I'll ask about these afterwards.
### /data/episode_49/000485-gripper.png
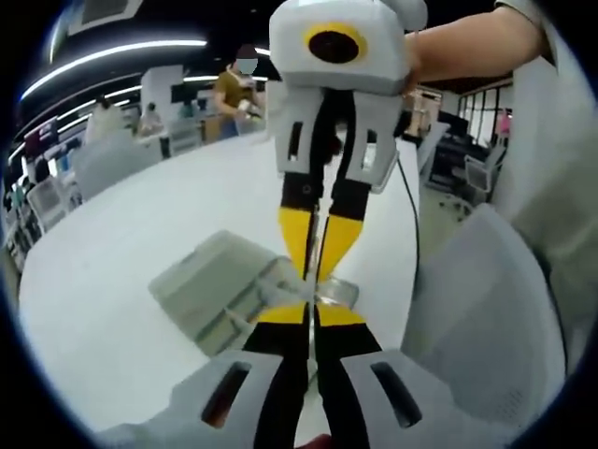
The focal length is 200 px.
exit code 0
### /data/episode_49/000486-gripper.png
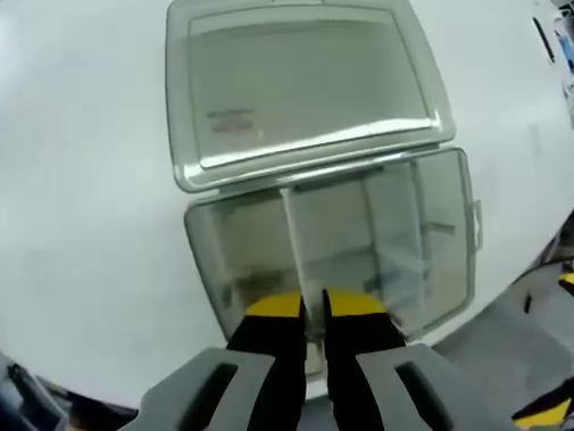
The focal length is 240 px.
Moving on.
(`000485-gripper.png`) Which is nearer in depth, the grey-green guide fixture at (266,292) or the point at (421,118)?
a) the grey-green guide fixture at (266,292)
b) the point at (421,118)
a)
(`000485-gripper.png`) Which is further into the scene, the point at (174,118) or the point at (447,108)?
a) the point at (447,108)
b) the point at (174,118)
a)
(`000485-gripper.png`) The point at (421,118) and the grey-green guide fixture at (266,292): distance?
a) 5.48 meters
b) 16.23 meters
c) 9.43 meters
a)
